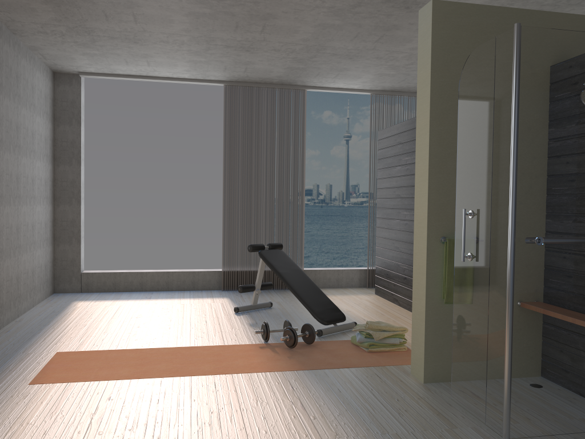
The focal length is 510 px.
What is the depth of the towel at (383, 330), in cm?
422.9
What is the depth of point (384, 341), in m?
4.201
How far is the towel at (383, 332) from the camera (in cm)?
425.3
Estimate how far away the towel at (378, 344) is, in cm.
422.0
